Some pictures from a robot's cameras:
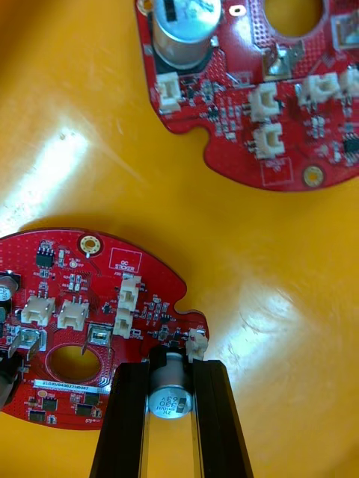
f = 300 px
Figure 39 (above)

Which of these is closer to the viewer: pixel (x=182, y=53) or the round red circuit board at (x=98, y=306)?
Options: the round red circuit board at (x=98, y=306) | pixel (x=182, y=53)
pixel (x=182, y=53)
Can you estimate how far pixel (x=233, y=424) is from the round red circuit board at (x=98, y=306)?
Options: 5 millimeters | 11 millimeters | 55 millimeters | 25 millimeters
55 millimeters
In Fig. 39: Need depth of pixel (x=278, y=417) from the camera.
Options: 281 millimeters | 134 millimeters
134 millimeters
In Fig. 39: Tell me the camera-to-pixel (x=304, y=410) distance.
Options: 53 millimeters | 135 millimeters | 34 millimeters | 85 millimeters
135 millimeters
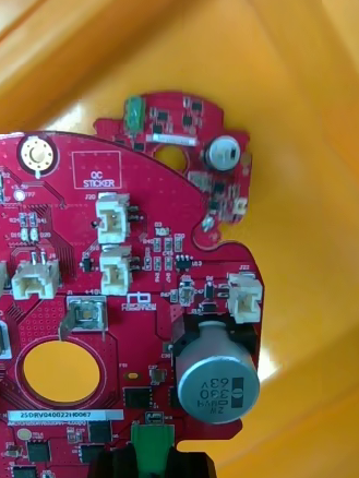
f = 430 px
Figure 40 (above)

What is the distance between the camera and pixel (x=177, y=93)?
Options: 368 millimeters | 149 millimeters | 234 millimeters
234 millimeters
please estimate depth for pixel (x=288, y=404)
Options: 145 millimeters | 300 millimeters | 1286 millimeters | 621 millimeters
300 millimeters
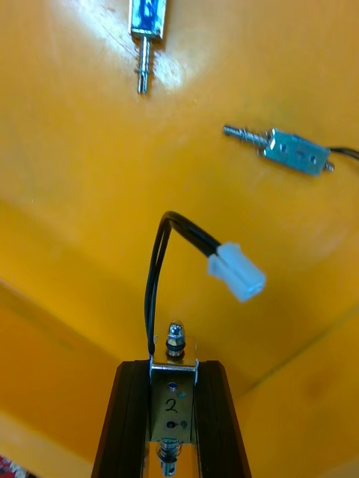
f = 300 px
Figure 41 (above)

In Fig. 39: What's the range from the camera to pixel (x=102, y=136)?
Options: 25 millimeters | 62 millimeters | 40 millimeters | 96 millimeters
96 millimeters
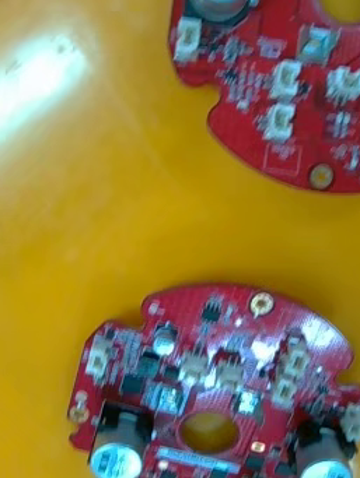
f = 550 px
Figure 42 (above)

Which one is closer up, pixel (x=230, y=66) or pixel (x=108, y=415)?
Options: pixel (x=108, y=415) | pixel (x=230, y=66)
pixel (x=230, y=66)
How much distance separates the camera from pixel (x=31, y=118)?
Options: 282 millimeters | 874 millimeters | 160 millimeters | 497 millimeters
160 millimeters
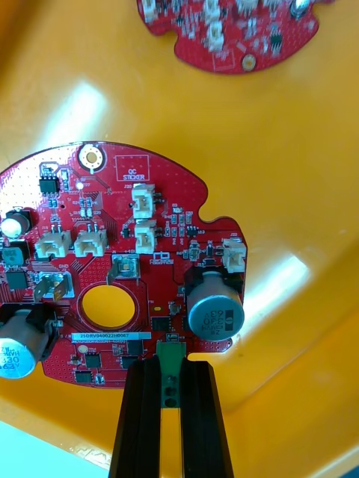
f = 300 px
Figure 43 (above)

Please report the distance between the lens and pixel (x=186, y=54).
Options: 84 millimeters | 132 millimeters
132 millimeters
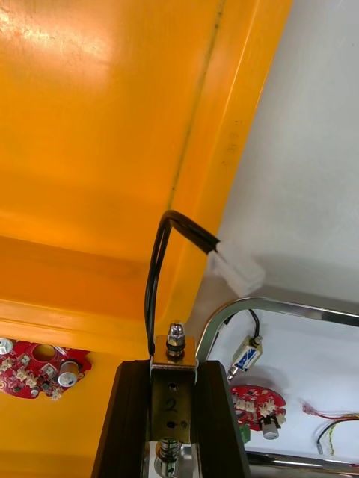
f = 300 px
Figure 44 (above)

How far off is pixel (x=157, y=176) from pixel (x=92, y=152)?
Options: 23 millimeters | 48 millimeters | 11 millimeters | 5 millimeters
48 millimeters
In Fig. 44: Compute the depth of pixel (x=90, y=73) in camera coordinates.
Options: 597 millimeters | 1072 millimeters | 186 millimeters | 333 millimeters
186 millimeters
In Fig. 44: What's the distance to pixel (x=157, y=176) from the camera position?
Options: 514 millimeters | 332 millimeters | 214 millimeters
214 millimeters
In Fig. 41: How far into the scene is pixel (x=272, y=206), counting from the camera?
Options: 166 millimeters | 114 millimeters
166 millimeters
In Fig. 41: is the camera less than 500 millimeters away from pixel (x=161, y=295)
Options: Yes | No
Yes
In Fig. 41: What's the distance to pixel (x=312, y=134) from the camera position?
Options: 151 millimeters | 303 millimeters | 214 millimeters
151 millimeters
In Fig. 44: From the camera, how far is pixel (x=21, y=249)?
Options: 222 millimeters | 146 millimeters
222 millimeters
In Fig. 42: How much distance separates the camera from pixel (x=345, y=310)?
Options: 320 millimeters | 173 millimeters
173 millimeters
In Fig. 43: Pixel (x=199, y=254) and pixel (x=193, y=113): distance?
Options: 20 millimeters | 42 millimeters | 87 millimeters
87 millimeters
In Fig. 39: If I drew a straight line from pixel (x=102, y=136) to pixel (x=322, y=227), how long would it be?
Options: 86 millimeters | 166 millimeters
86 millimeters
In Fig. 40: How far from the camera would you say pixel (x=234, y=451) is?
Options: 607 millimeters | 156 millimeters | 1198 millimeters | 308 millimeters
308 millimeters
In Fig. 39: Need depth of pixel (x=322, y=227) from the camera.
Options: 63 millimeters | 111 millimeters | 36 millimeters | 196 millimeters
111 millimeters
